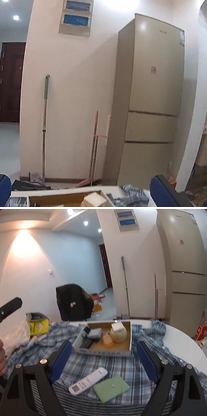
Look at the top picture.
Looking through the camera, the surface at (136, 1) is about 1774 millimeters away.
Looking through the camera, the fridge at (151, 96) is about 1357 millimeters away.
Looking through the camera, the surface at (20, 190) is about 1400 millimeters away.
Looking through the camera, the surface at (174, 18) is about 1897 millimeters away.
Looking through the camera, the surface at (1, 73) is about 3752 millimeters away.
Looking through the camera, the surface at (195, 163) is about 1815 millimeters away.
